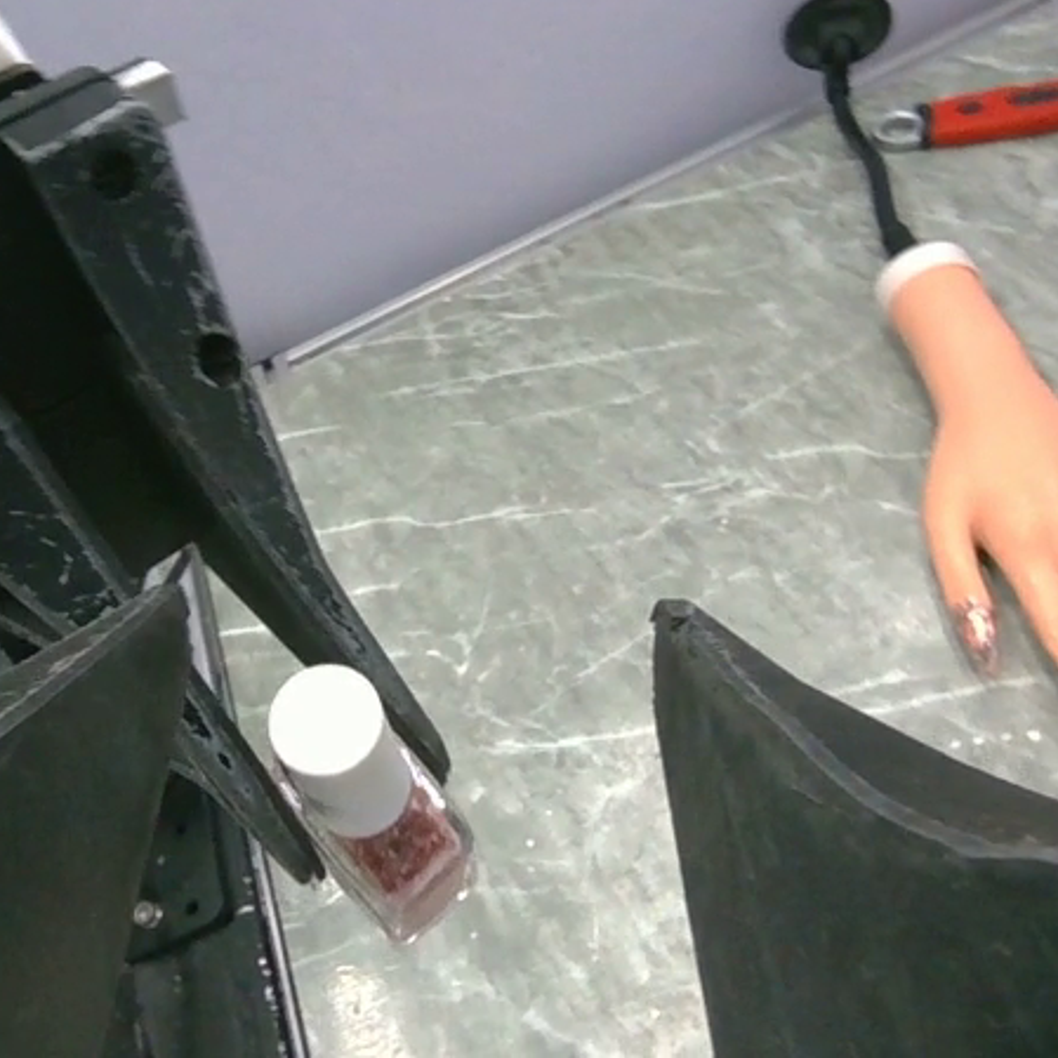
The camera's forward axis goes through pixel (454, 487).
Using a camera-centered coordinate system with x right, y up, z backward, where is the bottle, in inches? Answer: [-0.4, -2.0, -6.1]
